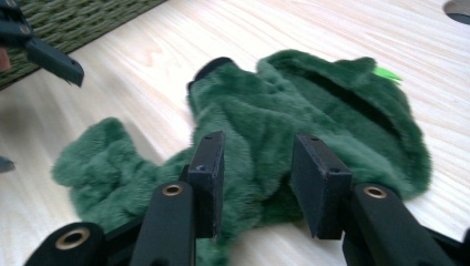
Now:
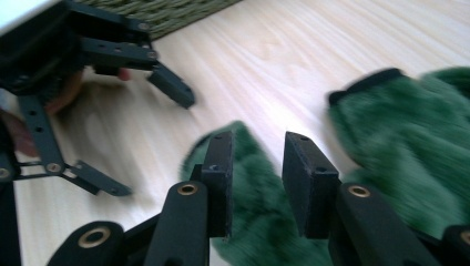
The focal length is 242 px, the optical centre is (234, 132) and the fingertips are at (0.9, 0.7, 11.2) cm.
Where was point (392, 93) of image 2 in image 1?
[220, 76]
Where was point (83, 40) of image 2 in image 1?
out of view
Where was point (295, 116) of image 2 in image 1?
[170, 109]
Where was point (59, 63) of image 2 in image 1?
out of view
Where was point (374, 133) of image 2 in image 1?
[204, 108]
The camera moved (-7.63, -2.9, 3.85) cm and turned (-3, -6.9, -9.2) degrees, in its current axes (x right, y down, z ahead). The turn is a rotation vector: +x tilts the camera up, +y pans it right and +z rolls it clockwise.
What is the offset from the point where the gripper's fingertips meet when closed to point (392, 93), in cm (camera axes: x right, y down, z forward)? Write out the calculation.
Same point in image 1: (220, 76)
Lens distortion: small
Without the rotation = (220, 76) rotated by (3, 6.9, 9.2) degrees = (259, 63)
Parallax in x = 259 - 392 = -133 px
Pixels from centre = 259 - 234 = 25 px
Depth = (focal length · move right - pixels from centre · move ahead) / parallax = (242 · (-7.63) - 25 · 3.85) / (-133) = (-1846.46 - 96.25) / (-133) = -1942.71 / (-133) = 14.6 cm
Right of the camera = (x - centre x) · depth / focal length = (392 - 234) · 14.6 / 242 = 9.5 cm
Down from the camera = (y - centre y) · depth / focal length = (93 - 132) · 14.6 / 242 = -2.4 cm
From the fingertips = (right, down, depth) - fingertips = (9.5, -2.4, 14.6) - (0.9, 0.7, 11.2) = (8.6, -3.1, 3.4) cm
Would closing now pinch that exact spot? no
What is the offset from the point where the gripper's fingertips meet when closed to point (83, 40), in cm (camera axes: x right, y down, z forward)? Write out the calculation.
Same point in image 1: out of view, so can't triangulate
Depth by eye ≈ 15.8 cm
Right of the camera ≈ -10.0 cm
Down from the camera ≈ -6.1 cm
From the fingertips = (right, down, depth) - fingertips = (-10.0, -6.1, 15.8) - (0.9, 0.7, 11.2) = (-10.9, -6.8, 4.6) cm
Would closing now pinch that exact spot? no
